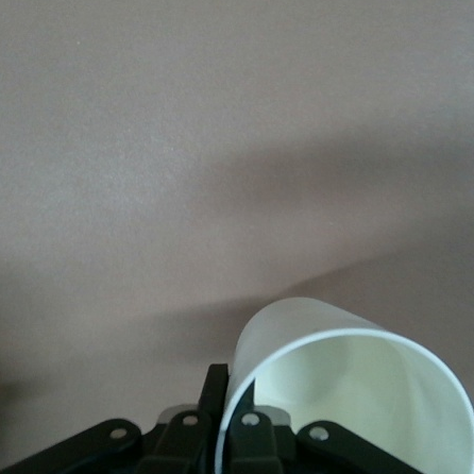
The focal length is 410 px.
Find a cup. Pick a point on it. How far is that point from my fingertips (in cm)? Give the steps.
Where the fingertips would meet: at (230, 403), depth ≈ 16.4 cm
Cup: at (320, 362), depth ≈ 21.2 cm
Forward = object depth − fingertip depth = 21.2 − 16.4 = 4.8 cm
Right of the fingertips ≈ 4.3 cm
Down from the fingertips ≈ -0.3 cm
Distance = √(forward² + right² + down²) = √(4.8² + 4.3² + (-0.3)²) = 6.5 cm
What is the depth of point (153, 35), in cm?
20.1
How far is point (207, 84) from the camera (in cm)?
20.5
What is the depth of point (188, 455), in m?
0.099
